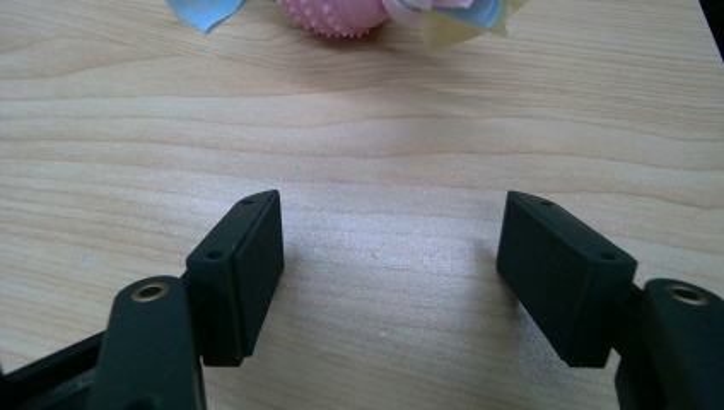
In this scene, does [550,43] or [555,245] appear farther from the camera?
[550,43]

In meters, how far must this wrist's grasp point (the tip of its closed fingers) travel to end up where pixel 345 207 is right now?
0.015

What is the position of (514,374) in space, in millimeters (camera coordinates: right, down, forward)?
(38, 42, 92)

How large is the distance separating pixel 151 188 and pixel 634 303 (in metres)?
0.128

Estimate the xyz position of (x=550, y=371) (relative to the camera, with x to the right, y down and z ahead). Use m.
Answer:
(0.047, 0.042, 0.092)

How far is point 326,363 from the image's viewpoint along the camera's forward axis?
0.093 metres

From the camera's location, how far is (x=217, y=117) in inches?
5.21

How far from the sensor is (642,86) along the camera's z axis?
14.0 cm

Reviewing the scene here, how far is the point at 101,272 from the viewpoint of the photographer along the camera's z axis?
4.12 inches

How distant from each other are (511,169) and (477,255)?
34 mm

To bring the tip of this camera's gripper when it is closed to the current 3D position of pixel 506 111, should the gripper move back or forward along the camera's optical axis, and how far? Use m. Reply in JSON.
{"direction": "forward", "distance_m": 0.021}

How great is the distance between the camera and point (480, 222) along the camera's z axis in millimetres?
112

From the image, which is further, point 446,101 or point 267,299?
point 446,101

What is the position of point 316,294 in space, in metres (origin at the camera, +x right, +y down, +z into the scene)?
(-0.012, 0.025, 0.102)

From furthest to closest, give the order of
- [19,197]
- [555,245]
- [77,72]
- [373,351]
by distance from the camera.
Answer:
[77,72] → [19,197] → [373,351] → [555,245]

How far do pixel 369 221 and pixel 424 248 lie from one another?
0.059 feet

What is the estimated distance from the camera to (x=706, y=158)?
0.124 m

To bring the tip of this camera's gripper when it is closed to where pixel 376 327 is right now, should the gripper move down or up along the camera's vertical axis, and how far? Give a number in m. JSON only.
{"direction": "down", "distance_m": 0.026}

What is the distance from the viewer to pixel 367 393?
0.090m

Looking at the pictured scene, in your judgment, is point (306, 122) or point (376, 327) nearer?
point (376, 327)

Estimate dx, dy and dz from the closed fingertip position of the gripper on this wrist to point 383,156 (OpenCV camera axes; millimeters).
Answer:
(-2, -23, 12)

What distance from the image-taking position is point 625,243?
10.9 centimetres

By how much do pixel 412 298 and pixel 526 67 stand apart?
104mm

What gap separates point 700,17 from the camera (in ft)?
0.527

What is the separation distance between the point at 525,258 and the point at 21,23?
216 mm

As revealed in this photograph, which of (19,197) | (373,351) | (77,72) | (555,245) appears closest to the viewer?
(555,245)

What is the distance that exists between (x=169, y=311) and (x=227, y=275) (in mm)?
10
